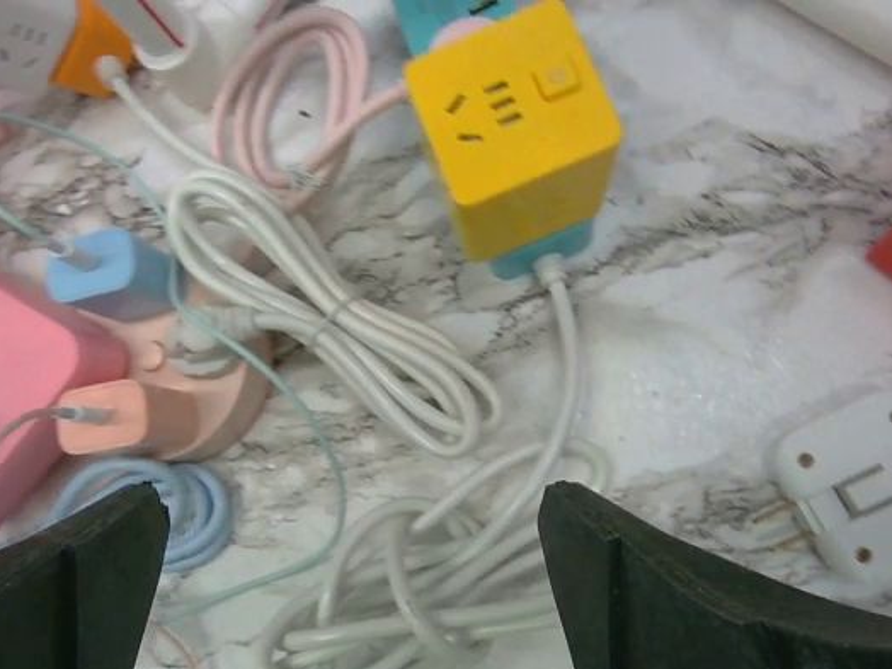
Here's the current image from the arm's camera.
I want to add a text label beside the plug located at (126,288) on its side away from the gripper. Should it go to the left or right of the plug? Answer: Left
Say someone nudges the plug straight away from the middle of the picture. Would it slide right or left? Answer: Left
